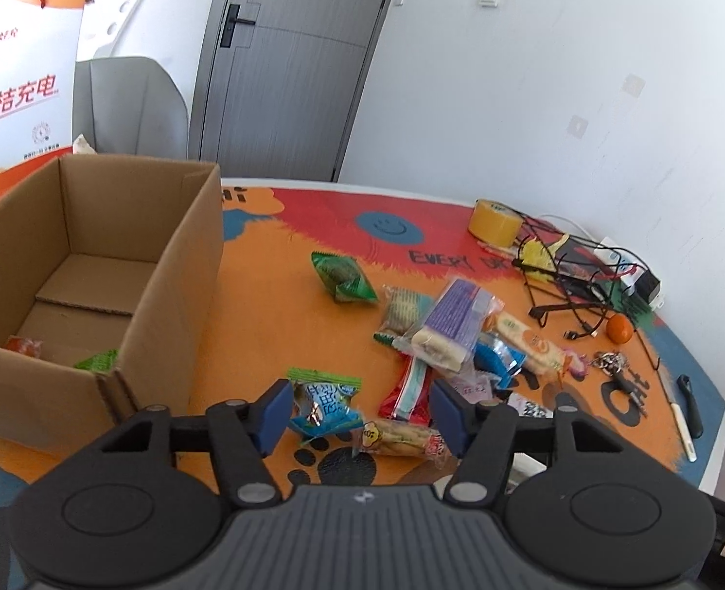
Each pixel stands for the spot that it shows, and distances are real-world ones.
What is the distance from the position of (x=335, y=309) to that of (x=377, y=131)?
1547mm

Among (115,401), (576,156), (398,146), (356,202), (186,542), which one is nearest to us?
(186,542)

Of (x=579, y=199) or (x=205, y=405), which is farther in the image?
(x=579, y=199)

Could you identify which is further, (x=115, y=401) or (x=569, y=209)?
(x=569, y=209)

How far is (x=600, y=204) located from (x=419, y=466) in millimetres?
787

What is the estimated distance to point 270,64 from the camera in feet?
4.861

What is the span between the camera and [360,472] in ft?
0.646

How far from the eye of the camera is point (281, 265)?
0.342m

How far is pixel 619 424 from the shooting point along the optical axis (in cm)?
28.2

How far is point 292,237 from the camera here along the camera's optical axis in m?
0.387

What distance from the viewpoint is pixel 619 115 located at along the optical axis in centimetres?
60.8

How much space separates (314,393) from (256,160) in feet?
6.061

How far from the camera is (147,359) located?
11.9 centimetres

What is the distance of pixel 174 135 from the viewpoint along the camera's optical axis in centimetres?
72.4

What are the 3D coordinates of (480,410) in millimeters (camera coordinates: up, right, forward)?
(-33, 34, 98)

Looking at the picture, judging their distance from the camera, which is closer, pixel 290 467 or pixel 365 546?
pixel 365 546

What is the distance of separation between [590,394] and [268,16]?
6.141ft

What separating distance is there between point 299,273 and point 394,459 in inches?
7.66

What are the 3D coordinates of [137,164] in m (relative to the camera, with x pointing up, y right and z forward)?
(0.101, -0.172, 0.226)

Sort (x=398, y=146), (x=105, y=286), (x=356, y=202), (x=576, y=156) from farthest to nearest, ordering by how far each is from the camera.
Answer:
(x=398, y=146) → (x=576, y=156) → (x=356, y=202) → (x=105, y=286)

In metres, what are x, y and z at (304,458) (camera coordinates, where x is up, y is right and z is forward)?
(-0.095, -0.034, 0.195)

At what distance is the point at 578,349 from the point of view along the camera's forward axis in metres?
0.368

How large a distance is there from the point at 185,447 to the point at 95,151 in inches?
34.46
